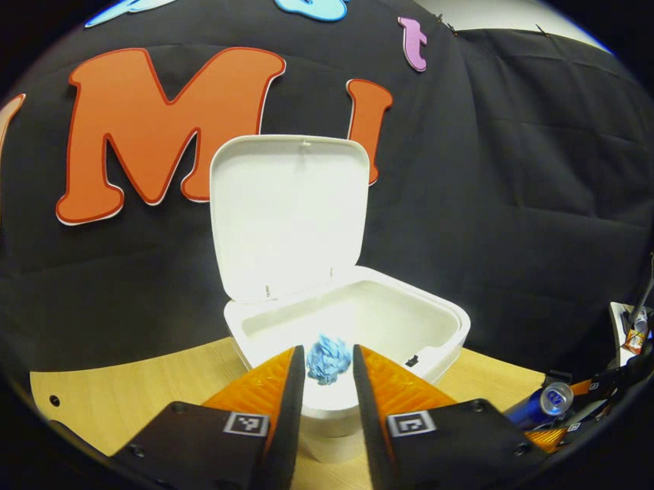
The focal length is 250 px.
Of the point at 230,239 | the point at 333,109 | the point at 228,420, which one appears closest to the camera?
the point at 228,420

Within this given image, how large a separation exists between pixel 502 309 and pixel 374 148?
684 mm

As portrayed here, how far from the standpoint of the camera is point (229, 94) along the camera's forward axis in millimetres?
305

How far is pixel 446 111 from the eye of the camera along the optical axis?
56.5 centimetres

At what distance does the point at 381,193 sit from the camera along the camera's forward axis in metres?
0.622

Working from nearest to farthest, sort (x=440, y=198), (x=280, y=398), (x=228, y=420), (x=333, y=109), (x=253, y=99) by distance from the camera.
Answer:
(x=228, y=420), (x=280, y=398), (x=253, y=99), (x=333, y=109), (x=440, y=198)

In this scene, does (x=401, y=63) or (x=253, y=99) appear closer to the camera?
(x=253, y=99)

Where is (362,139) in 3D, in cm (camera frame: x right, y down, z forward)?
(8.2, -27.7, 51.7)

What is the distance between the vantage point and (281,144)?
0.234 metres

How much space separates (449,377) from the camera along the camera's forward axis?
385mm

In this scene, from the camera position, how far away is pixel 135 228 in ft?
0.953

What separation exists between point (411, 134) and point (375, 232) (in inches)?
13.81

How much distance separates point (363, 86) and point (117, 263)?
64.1cm

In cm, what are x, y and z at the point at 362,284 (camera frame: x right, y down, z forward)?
(4.6, 5.9, 31.7)

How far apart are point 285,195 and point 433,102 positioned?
2.090 feet

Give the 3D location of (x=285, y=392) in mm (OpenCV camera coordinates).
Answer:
(-18, 74, 89)

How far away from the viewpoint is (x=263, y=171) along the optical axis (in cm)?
23.6

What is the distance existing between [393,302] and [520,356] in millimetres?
961

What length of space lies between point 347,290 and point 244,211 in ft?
0.566

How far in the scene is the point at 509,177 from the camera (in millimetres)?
508

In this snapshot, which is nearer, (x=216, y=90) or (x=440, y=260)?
(x=216, y=90)

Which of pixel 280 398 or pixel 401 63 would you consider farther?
pixel 401 63

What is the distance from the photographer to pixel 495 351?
70.8 cm
